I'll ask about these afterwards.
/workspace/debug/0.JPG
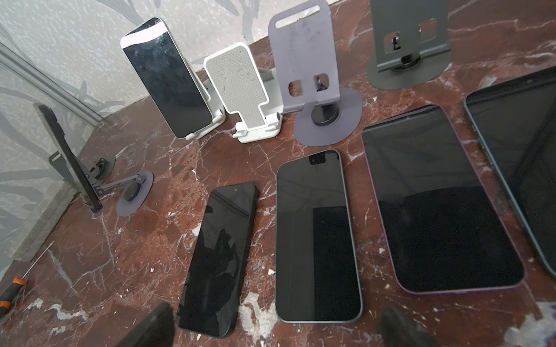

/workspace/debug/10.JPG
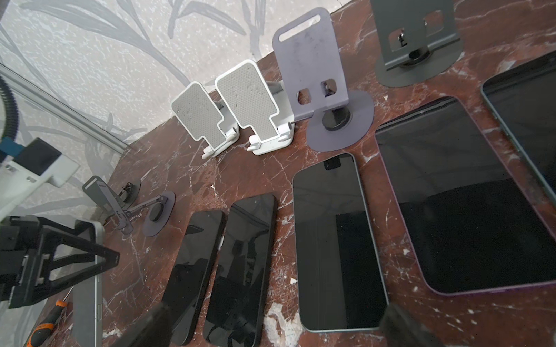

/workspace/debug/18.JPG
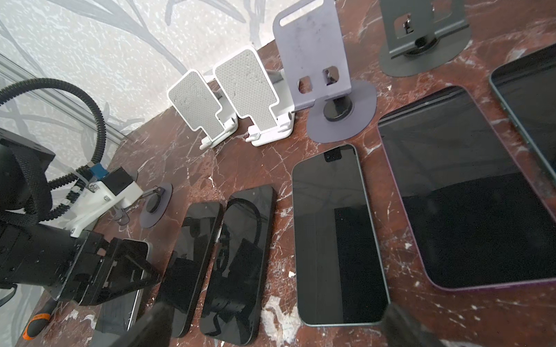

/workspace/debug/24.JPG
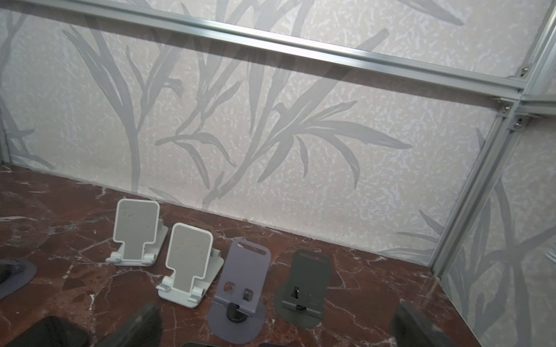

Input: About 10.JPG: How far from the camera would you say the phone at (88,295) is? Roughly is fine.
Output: approximately 27 centimeters
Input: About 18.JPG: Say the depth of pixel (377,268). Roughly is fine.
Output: approximately 17 centimeters
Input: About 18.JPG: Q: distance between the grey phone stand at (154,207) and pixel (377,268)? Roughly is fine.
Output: approximately 37 centimeters
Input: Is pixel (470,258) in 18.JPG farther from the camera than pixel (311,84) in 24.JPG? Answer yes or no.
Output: no
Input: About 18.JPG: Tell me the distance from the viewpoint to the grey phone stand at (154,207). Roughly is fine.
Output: approximately 40 centimeters
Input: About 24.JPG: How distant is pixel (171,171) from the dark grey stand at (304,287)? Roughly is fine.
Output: approximately 45 centimeters
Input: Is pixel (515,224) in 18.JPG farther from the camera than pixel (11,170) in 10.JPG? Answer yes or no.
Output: no
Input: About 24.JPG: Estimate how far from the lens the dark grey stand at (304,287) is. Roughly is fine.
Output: approximately 34 centimeters
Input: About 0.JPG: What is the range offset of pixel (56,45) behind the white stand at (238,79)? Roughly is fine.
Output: approximately 30 centimeters
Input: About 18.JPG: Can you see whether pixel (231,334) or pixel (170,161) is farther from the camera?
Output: pixel (170,161)
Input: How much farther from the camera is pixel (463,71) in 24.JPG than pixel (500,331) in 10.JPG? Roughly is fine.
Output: 31 centimeters
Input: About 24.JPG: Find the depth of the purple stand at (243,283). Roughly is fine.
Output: approximately 31 centimeters
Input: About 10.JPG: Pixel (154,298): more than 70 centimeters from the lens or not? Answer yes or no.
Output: no
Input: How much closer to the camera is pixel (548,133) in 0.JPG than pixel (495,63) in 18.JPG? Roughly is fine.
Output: 4 centimeters
